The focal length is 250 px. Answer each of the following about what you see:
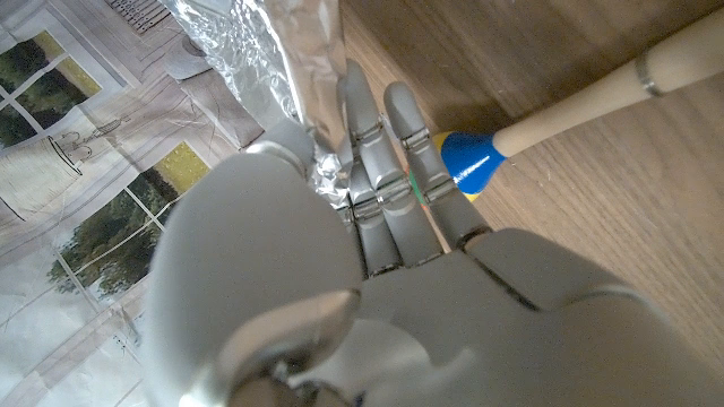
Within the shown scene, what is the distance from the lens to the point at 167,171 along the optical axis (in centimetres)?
47.1

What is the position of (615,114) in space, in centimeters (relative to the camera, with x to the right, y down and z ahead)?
(12.3, -4.2, 11.9)

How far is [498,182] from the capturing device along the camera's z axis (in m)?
0.20

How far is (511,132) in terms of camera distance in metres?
0.14

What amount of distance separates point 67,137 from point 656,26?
2.417 ft

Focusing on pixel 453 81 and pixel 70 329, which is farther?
pixel 70 329

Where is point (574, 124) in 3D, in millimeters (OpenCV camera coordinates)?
(104, -37, 120)

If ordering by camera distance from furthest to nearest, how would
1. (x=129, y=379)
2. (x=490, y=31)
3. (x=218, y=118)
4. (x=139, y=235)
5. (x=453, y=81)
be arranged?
(x=218, y=118) > (x=139, y=235) > (x=129, y=379) > (x=453, y=81) > (x=490, y=31)

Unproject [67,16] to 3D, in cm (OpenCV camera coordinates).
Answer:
(-57.6, -35.5, 50.2)

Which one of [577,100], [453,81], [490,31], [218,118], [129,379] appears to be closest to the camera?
[577,100]

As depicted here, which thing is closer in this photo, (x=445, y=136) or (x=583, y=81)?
(x=583, y=81)

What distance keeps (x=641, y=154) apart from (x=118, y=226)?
63.5 centimetres

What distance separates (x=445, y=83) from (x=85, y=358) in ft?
1.82

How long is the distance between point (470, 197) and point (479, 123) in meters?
0.05

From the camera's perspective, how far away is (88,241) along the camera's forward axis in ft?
1.37

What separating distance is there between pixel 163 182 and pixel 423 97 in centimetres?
48.7

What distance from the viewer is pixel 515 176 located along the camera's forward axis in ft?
0.61

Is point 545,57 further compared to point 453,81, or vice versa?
point 453,81

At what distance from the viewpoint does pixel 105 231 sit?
1.407 feet

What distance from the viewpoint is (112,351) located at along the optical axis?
36.5 centimetres

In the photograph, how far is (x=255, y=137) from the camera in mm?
512

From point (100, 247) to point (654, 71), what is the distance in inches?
24.96

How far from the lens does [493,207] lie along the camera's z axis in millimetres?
227
